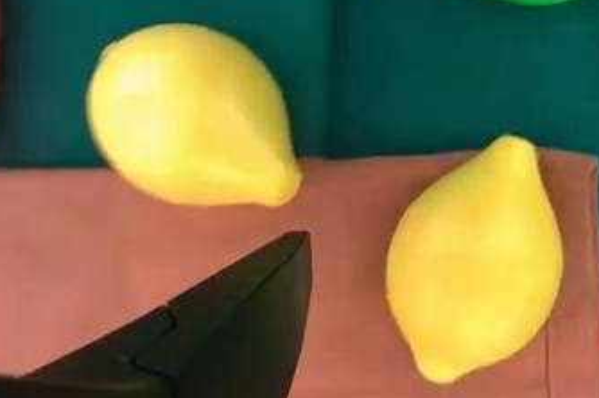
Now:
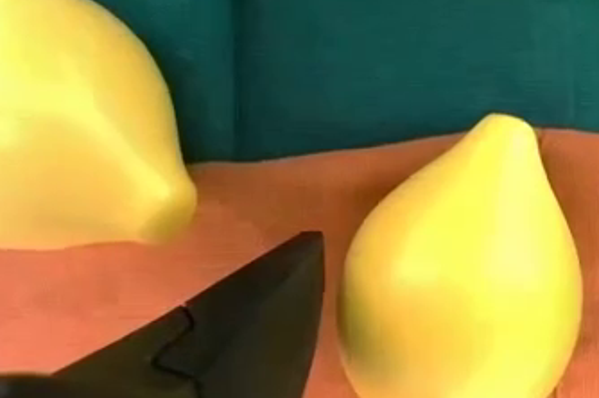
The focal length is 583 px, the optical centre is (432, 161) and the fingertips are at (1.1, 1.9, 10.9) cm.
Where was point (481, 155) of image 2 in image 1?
[493, 165]
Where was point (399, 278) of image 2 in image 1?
[430, 249]
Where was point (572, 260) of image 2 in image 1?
[558, 244]
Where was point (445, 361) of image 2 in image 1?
[461, 310]
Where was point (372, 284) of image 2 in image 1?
[411, 251]
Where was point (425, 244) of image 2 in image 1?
[450, 227]
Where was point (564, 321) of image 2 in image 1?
[548, 287]
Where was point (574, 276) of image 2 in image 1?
[558, 255]
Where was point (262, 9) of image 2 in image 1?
[351, 53]
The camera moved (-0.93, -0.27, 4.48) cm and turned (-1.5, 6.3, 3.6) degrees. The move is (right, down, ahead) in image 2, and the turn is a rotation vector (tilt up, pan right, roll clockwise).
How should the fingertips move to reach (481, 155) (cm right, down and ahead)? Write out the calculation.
Match in image 1: (493, 165)
Lens distortion: small
With the camera's turn undone = (493, 165) rotated by (1.5, -6.3, -3.6) degrees = (428, 148)
Shift in x = 428 - 481 = -53 px
Pixels from centre = 428 - 432 = -4 px
Depth = (focal length · move right - pixels from centre · move ahead) / shift = (583 · (-0.93) - (-4) · 4.48) / (-53) = (-542.19 - (-17.92)) / (-53) = -524.27 / (-53) = 9.9 cm
Right of the camera = (x - centre x) · depth / focal length = (481 - 432) · 9.9 / 583 = 0.8 cm
Down from the camera = (y - centre y) · depth / focal length = (155 - 161) · 9.9 / 583 = -0.1 cm
From the fingertips = (right, down, depth) - fingertips = (0.8, -0.1, 9.9) - (1.1, 1.9, 10.9) = (-0.3, -2.0, -1.0) cm
Between the fingers? no
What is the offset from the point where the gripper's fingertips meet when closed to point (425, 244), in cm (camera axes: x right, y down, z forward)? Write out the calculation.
Match in image 1: (450, 227)
Lens distortion: small
With the camera's turn undone = (450, 227) rotated by (1.5, -6.3, -3.6) degrees = (390, 212)
Shift in x = 390 - 425 = -35 px
Pixels from centre = 390 - 432 = -42 px
Depth = (focal length · move right - pixels from centre · move ahead) / shift = (583 · (-0.93) - (-42) · 4.48) / (-35) = (-542.19 - (-188.16)) / (-35) = -354.03 / (-35) = 10.1 cm
Right of the camera = (x - centre x) · depth / focal length = (425 - 432) · 10.1 / 583 = -0.1 cm
Down from the camera = (y - centre y) · depth / focal length = (244 - 161) · 10.1 / 583 = 1.4 cm
From the fingertips = (right, down, depth) - fingertips = (-0.1, 1.4, 10.1) - (1.1, 1.9, 10.9) = (-1.2, -0.5, -0.8) cm
Between the fingers? yes
